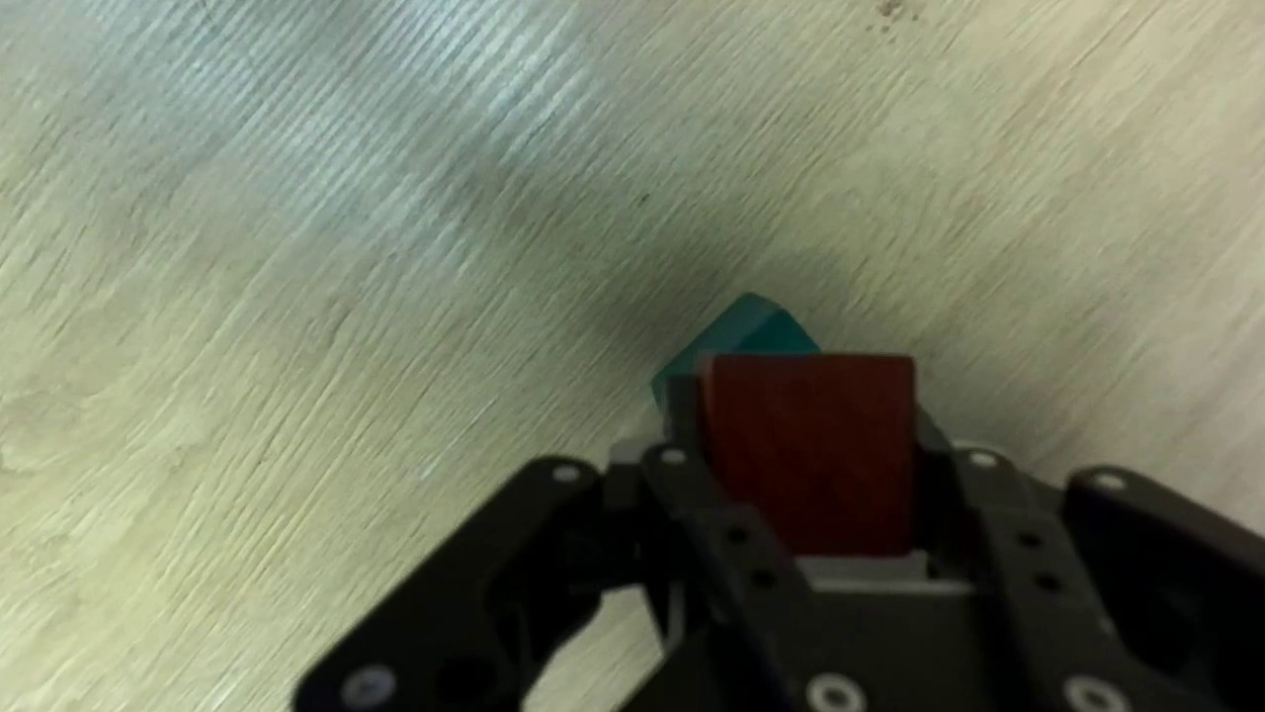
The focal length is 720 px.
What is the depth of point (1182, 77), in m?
0.266
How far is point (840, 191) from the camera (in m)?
0.264
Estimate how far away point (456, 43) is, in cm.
24.6
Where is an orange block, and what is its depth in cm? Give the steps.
Pixel: (810, 455)
Endpoints: (809, 355), (809, 555)
Span in pixels = 555 − 355 = 200 px
Physical span ≈ 3.8 cm
Depth = focal length × physical span ÷ span in pixels = 720 × 3.8 ÷ 200 = 13.7 cm
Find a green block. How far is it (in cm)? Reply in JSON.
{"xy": [736, 330], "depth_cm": 24.0}
